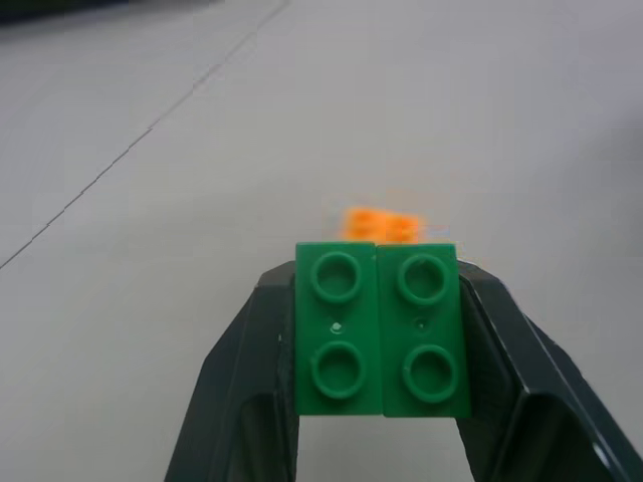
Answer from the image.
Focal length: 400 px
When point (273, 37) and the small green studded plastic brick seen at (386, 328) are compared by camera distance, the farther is point (273, 37).
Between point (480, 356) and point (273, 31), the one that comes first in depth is point (480, 356).
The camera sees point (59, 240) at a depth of 22.9 cm.
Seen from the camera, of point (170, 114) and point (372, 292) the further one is point (170, 114).
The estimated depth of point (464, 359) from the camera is 7.2 cm.
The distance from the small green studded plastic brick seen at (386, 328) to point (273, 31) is 31.3 cm.
